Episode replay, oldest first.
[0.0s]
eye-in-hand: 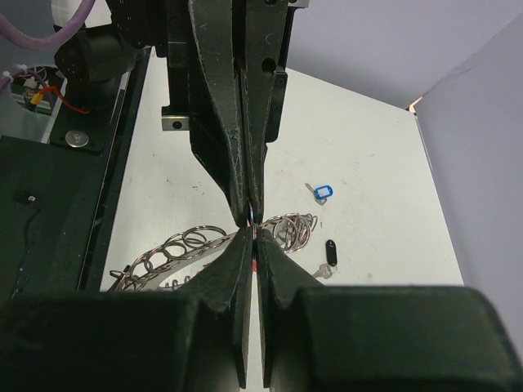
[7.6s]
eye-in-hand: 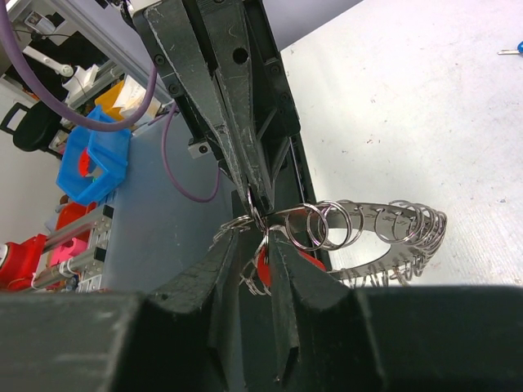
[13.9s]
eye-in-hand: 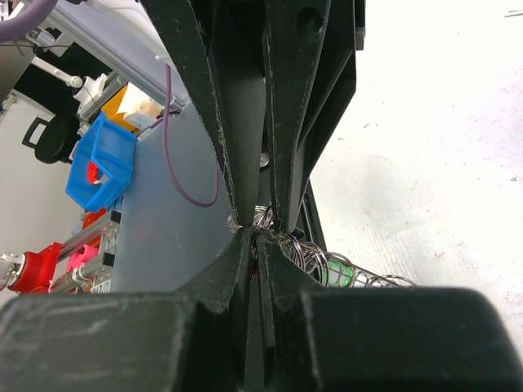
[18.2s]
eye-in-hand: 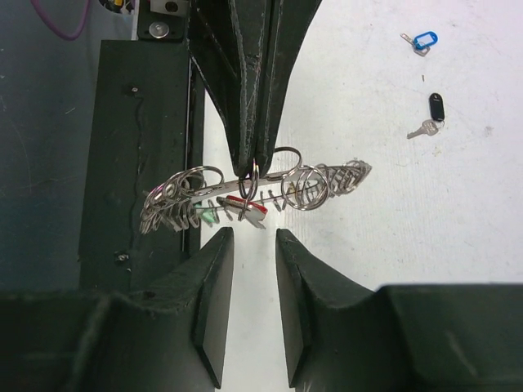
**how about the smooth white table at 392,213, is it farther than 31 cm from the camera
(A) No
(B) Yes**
B

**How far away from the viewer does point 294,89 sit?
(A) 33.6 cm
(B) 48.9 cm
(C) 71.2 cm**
B

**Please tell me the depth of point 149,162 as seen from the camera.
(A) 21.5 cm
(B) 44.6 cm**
B

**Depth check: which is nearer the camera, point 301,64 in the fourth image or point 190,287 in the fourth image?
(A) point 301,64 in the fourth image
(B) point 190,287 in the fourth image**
B

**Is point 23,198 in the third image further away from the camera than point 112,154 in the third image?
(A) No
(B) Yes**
B

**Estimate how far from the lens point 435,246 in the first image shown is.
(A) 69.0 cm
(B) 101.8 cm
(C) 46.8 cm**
A

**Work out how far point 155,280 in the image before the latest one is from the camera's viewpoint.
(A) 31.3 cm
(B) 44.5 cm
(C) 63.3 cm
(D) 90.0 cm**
C

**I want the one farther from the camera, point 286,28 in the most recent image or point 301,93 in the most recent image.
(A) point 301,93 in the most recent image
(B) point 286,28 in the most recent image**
A

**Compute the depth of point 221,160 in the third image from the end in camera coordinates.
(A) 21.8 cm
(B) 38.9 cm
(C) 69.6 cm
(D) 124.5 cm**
A

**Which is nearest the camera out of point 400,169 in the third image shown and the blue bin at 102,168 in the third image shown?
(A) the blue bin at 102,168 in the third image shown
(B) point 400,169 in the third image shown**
B

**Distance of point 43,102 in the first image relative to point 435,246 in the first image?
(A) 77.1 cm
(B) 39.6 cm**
A

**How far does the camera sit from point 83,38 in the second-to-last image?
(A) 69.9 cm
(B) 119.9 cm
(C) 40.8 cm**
A

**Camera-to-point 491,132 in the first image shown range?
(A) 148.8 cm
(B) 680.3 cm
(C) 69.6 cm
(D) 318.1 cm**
C

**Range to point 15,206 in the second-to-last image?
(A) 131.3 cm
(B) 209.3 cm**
B

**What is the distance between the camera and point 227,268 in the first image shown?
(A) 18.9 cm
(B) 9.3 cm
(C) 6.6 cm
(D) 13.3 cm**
B

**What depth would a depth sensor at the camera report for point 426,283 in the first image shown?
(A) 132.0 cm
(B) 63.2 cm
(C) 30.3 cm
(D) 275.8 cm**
B

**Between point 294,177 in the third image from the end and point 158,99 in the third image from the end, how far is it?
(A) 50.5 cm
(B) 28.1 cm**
A

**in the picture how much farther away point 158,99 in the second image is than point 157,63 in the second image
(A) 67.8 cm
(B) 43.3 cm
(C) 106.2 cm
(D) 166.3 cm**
A

